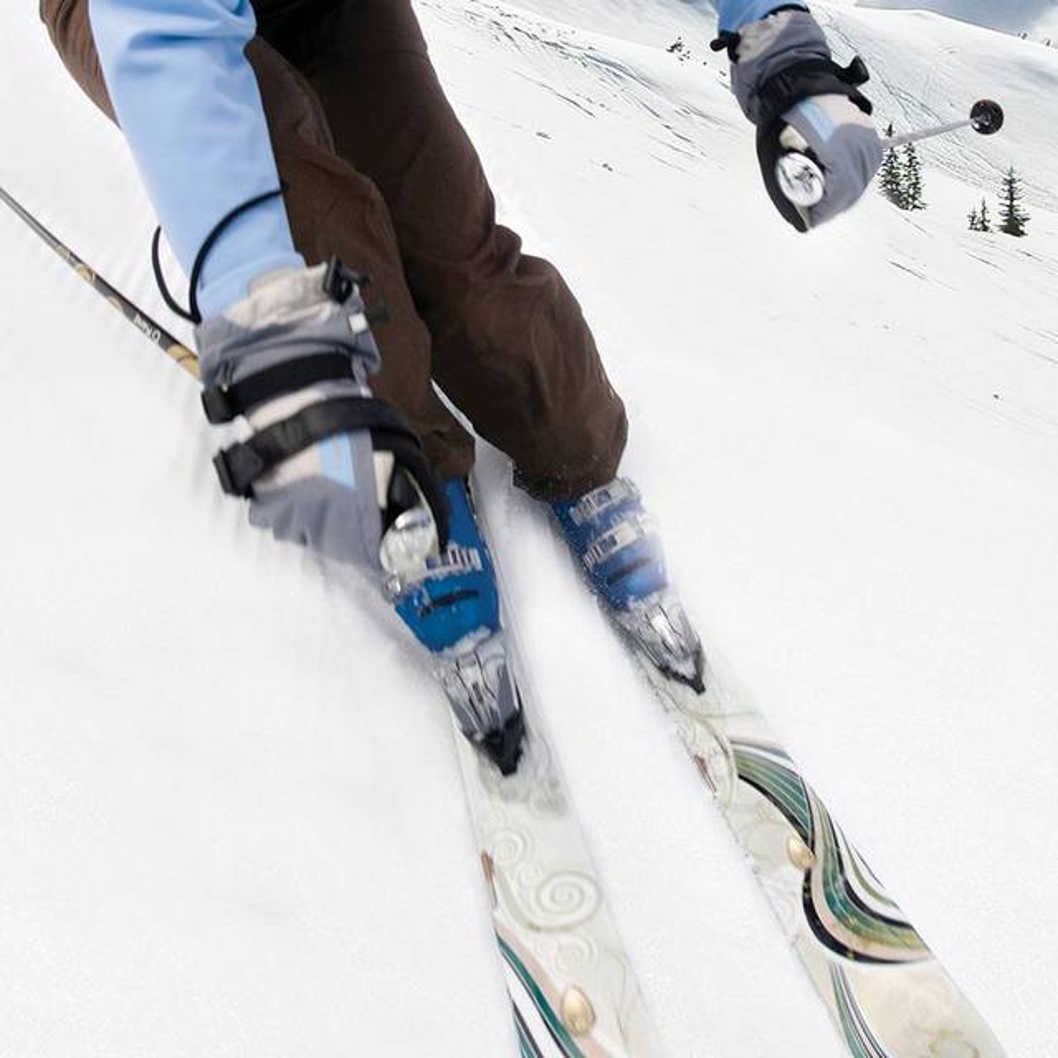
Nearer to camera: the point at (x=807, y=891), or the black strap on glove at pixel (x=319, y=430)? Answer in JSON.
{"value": "black strap on glove at pixel (x=319, y=430)"}
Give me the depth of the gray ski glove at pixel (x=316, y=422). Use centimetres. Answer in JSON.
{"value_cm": 94.9}
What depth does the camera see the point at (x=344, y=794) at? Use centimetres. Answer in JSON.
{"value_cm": 114.2}
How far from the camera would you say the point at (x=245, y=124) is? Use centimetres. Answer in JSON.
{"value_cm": 102.2}
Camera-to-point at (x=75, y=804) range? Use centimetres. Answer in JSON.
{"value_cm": 102.5}
